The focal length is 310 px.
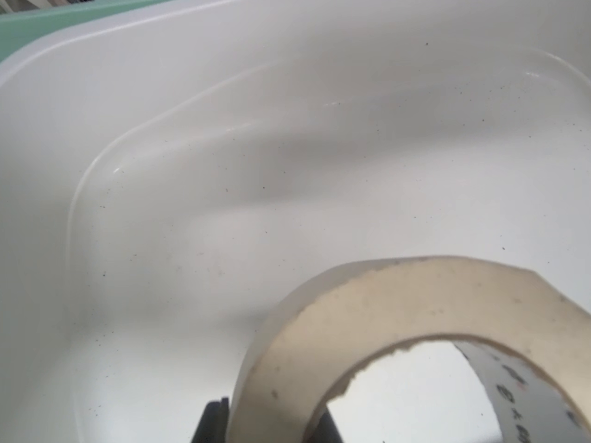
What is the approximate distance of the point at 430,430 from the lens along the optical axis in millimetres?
212

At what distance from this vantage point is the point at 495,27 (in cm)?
24.6

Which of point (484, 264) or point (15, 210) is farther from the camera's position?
point (15, 210)

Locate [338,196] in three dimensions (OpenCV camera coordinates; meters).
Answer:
(0.031, -0.017, 0.245)

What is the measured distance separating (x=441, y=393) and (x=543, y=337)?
0.164 m

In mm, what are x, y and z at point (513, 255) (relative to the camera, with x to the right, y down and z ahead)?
(160, 24, 251)

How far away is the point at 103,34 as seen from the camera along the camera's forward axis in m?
0.160

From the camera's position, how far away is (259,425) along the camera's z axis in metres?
0.071

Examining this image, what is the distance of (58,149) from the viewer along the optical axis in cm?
18.4

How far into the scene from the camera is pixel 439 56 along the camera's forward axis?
0.256m

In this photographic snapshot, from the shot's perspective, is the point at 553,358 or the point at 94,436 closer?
the point at 553,358

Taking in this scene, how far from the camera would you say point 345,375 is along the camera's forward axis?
2.97 inches

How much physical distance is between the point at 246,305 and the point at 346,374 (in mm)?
150

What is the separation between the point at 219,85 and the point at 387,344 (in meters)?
0.193

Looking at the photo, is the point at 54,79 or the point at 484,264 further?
the point at 54,79

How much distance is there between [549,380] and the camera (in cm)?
8.3

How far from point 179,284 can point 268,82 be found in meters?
0.149

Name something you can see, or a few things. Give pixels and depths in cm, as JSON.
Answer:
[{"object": "storage box", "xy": [11, 204], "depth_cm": 15.6}]
